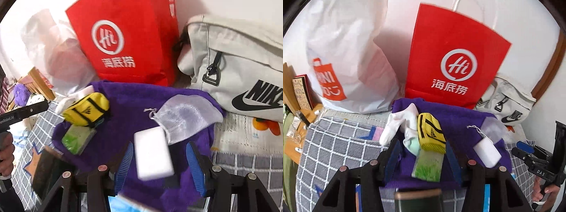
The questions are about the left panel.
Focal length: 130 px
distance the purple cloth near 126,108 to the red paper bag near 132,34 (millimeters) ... 164
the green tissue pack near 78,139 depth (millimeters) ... 221
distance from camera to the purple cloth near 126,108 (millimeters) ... 287
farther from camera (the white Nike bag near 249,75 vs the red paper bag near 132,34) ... red paper bag
